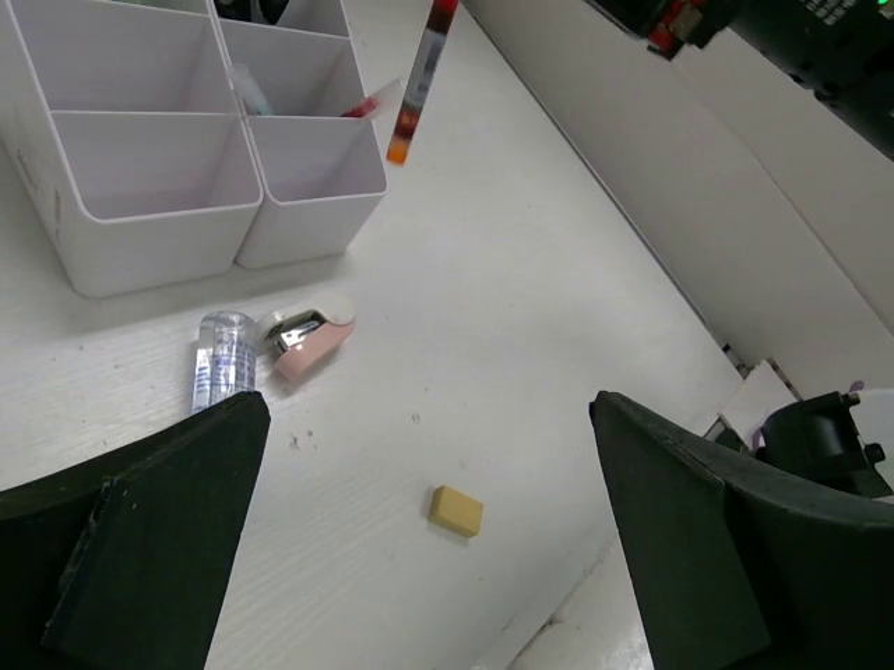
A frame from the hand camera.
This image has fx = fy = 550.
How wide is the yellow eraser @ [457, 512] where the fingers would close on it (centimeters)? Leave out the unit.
2.4
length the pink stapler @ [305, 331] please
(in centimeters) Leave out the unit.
5.5
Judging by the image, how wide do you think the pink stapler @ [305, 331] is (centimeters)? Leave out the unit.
3.6
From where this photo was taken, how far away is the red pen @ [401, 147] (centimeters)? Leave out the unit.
24.9
